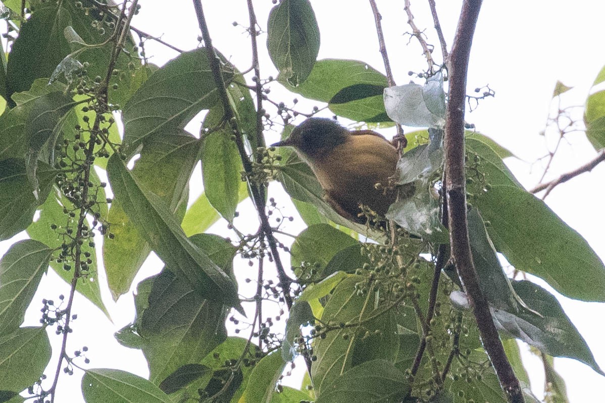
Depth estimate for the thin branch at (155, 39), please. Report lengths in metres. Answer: Roughly 0.573 metres
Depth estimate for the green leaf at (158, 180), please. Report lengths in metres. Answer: Roughly 0.573 metres
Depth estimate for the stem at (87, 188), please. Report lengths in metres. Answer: Roughly 0.523 metres
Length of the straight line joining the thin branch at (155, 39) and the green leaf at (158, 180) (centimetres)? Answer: Roughly 7.9 centimetres
